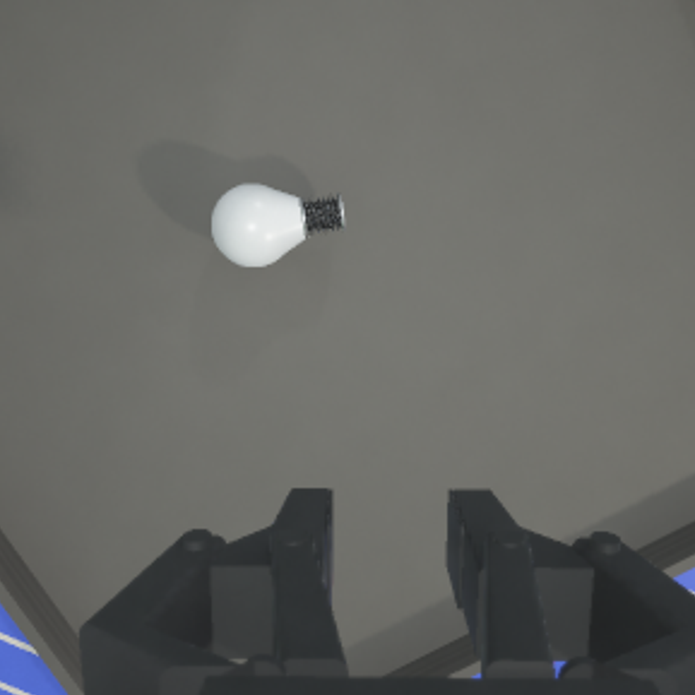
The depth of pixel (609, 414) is 226 millimetres.
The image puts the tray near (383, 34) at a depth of 197 millimetres.
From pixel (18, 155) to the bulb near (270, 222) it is 82 millimetres.
